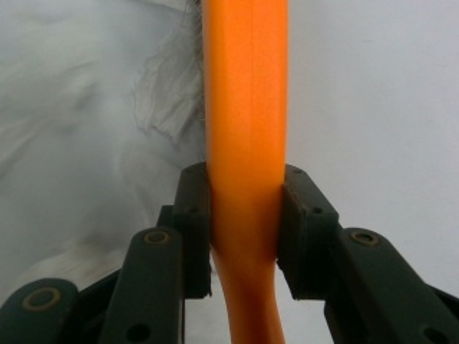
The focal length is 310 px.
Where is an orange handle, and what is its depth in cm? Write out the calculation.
Pixel: (244, 23)
Opposite edges: (208, 172), (283, 172)
Size in the image = 283 - 208 = 75 px
Physical size ≈ 2.1 cm
Depth = focal length * physical size / size in the image = 310 * 2.1 / 75 = 8.7 cm
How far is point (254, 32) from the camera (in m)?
0.081
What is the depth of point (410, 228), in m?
0.184
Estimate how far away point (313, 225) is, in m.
0.075
